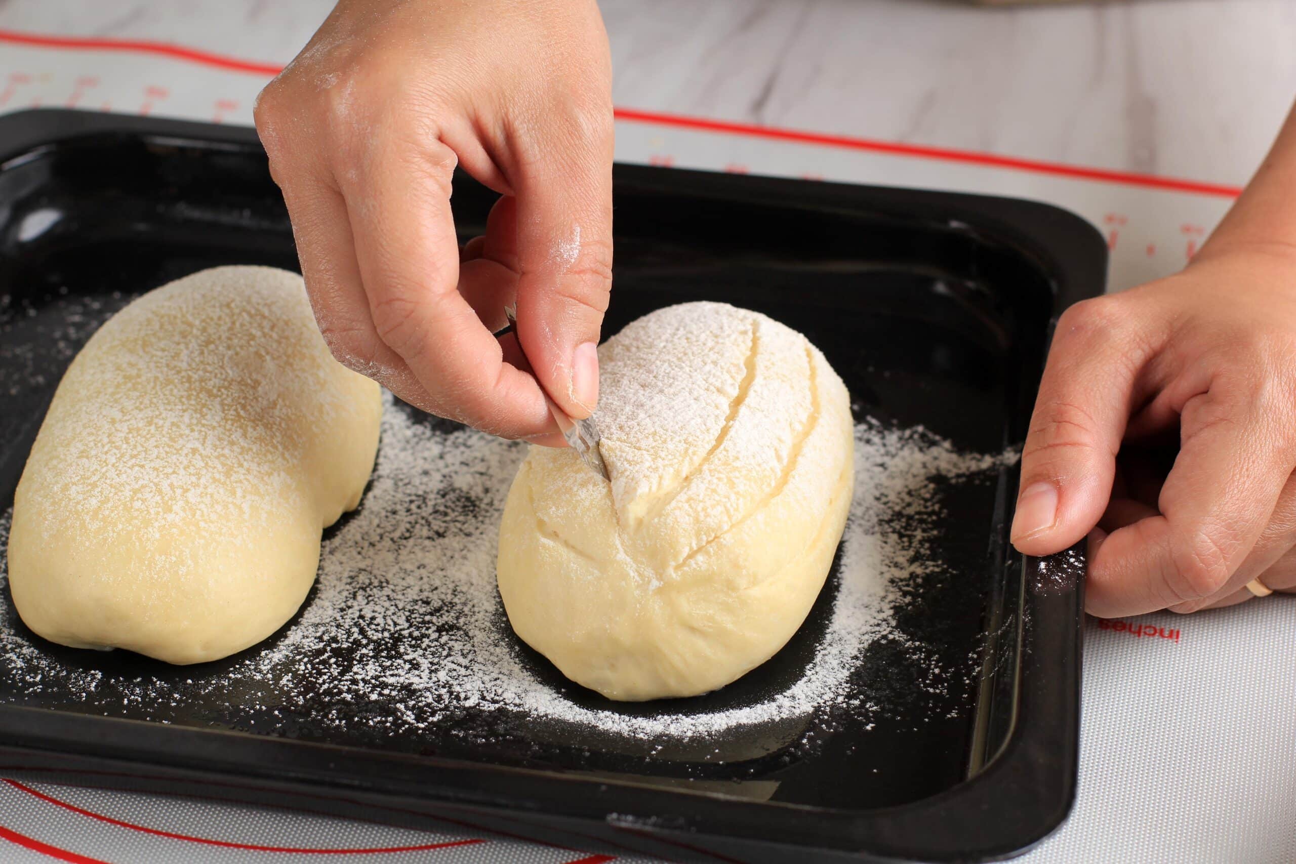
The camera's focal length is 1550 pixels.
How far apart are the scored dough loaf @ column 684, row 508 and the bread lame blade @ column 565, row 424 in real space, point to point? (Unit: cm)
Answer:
~3.8 cm.
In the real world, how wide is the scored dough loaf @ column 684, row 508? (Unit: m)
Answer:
~0.085 m.
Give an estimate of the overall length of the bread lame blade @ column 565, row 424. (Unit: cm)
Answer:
~5.4 cm.
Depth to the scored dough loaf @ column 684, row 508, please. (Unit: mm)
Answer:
~407 mm.
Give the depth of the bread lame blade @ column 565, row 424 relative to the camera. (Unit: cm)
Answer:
~40.5 cm.
